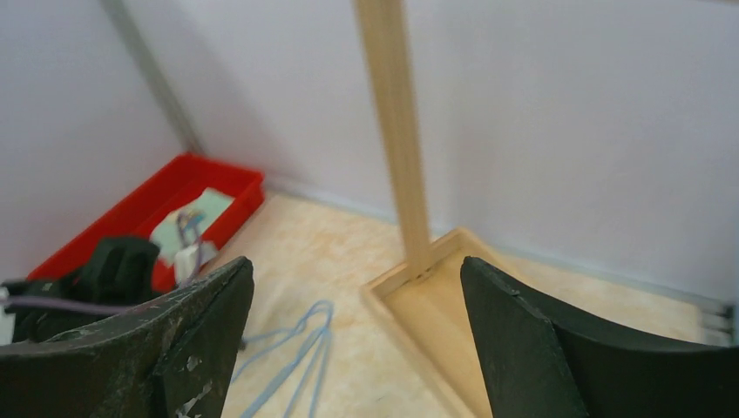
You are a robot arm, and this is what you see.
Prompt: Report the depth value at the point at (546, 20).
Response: 18.7 inches.

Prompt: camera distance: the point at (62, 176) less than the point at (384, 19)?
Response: No.

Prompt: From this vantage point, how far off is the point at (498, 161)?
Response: 25.4 inches.

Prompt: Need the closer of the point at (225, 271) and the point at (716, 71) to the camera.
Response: The point at (225, 271).

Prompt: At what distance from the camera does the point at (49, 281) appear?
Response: 18.1 inches.

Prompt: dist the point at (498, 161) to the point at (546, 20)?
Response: 9.2 inches.

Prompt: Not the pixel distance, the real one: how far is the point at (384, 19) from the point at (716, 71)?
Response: 15.5 inches.

